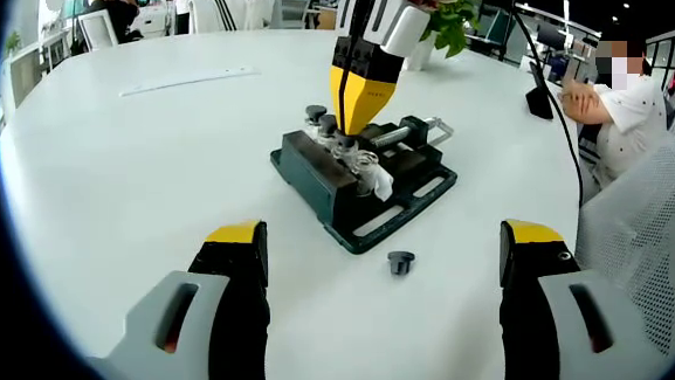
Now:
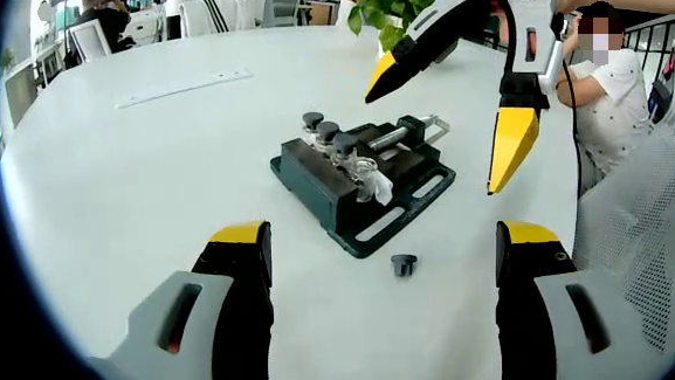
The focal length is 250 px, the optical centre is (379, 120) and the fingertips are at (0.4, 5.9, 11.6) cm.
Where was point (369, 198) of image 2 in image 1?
[368, 192]
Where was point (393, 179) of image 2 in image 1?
[394, 175]
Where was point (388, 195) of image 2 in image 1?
[388, 191]
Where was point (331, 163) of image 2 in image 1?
[332, 155]
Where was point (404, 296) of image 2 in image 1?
[401, 295]
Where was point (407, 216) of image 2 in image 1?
[406, 215]
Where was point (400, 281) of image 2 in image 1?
[397, 279]
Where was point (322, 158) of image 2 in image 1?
[323, 151]
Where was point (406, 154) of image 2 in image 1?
[408, 154]
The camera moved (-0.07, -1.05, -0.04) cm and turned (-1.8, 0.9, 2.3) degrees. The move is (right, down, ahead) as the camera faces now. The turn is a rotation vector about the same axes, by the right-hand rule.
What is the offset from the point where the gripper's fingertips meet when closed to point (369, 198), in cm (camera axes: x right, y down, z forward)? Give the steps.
Same point in image 1: (368, 192)
Lens distortion: small
Without the rotation = (368, 192) rotated by (1.8, -0.9, -2.3) degrees = (367, 184)
Parallax in y = 184 - 198 = -14 px
Pixels from centre = 184 - 120 = 64 px
Depth = (focal length * move down - pixels from centre * move ahead) / parallax = (250 * (-1.05) - 64 * (-0.04)) / (-14) = (-262.5 - (-2.56)) / (-14) = -259.94 / (-14) = 18.6 cm
Right of the camera ≈ -0.8 cm
Down from the camera ≈ 6.0 cm
Offset = (right, down, depth) - fingertips = (-0.8, 6.0, 18.6) - (0.4, 5.9, 11.6) = (-1.2, 0.1, 7.0) cm
Between the fingers? no
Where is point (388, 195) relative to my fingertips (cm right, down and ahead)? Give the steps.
Same point in image 1: (388, 191)
Lens distortion: too large to triangulate
Depth by eye ≈ 18.3 cm
Right of the camera ≈ 0.7 cm
Down from the camera ≈ 5.8 cm
Offset = (right, down, depth) - fingertips = (0.7, 5.8, 18.3) - (0.4, 5.9, 11.6) = (0.3, -0.1, 6.7) cm
Between the fingers? no
